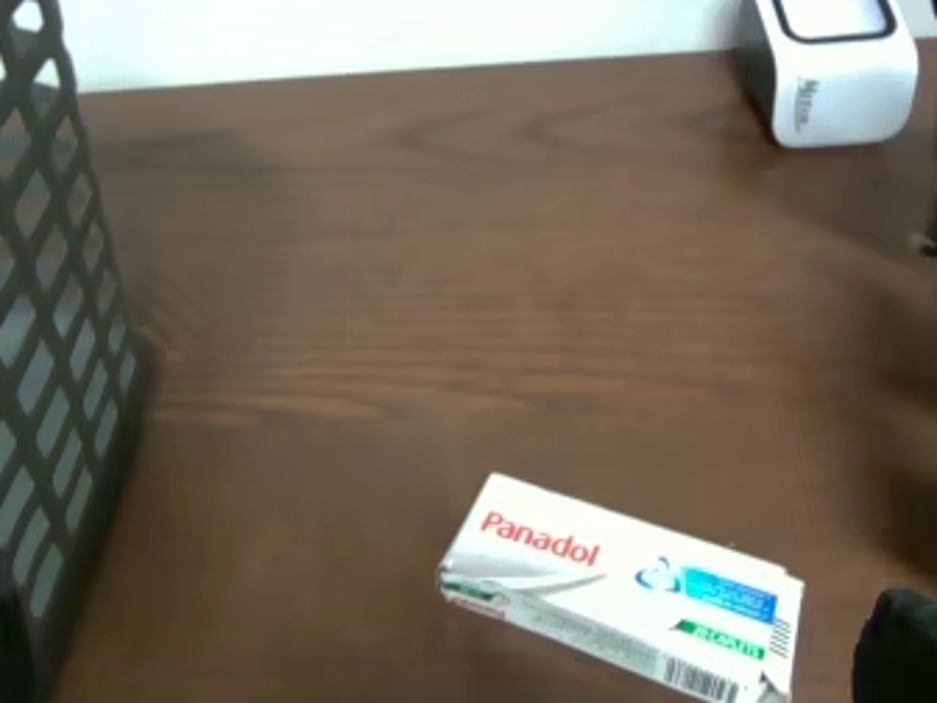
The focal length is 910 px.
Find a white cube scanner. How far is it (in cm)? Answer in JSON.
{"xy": [821, 40], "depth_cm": 54.1}
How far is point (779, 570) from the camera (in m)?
0.338
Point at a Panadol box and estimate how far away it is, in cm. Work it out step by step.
Position in the image: (679, 609)
Endpoints: (460, 528), (792, 652)
Size in pixels = √((792 − 460)² + (652 − 528)²) = 354 px
Physical size ≈ 12.7 cm
Depth = focal length × physical size / size in pixels = 910 × 12.7 / 354 = 32.6 cm
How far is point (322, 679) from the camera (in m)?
0.341
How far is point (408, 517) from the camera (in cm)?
39.1
